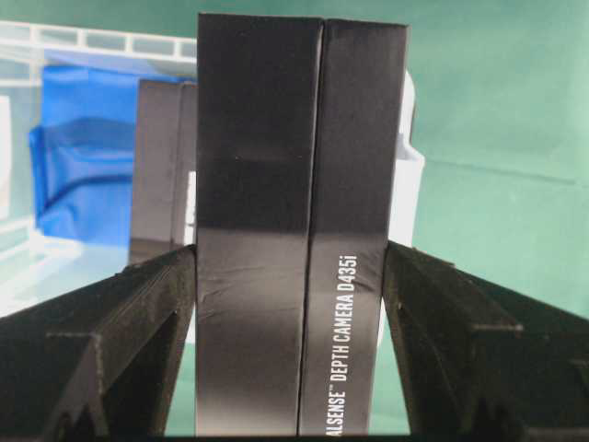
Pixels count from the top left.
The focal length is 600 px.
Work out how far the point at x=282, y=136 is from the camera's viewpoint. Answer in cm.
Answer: 13.6 cm
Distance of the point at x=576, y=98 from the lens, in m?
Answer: 0.486 m
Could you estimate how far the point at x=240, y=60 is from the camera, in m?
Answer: 0.130 m
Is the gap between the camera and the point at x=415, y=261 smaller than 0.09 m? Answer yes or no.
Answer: no
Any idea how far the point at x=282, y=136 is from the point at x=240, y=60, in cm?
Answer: 1.9 cm
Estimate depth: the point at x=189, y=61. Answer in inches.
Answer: 15.7 in
